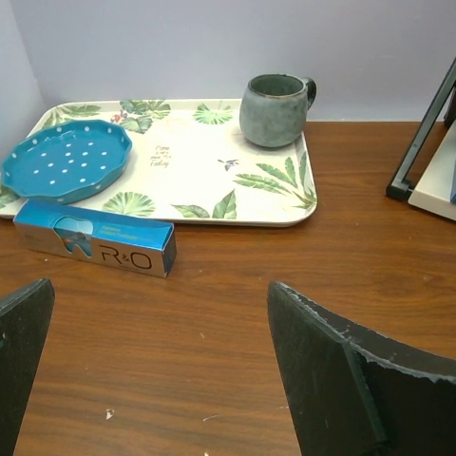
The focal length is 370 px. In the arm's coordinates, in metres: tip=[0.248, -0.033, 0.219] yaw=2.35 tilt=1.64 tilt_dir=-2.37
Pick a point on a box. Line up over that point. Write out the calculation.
Box: at (129, 242)
Where the gripper would land: (190, 448)
Error right in the picture ≈ -0.055 m
Error up in the picture ≈ 0.182 m
Picture right, in the arm's axes = (cos(yaw), sin(yaw)) = (cos(2.35), sin(2.35)) = (-0.703, 0.711)
Picture up, in the arm's axes = (-sin(yaw), cos(yaw)) = (-0.711, -0.703)
Move = error right × picture right + error up × picture up = -0.055 × (-0.703, 0.711) + 0.182 × (-0.711, -0.703) = (-0.091, -0.167) m
Target = tip + move = (0.248, -0.033) + (-0.091, -0.167) = (0.157, -0.200) m
Distance to move = √((-0.091)² + (-0.167)²) = 0.190 m
Lined up already (within 0.02 m)? 0.190 ≥ 0.02, so no
